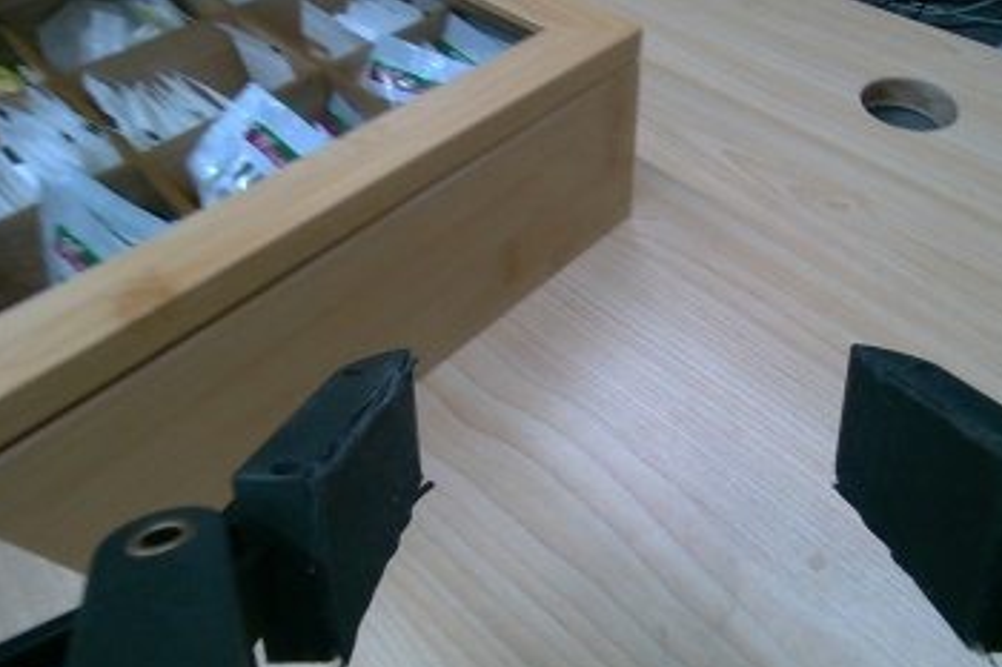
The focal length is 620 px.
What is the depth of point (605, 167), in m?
0.24
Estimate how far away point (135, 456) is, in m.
0.16
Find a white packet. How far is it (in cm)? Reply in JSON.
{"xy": [259, 135], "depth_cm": 20.1}
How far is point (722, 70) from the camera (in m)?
0.35
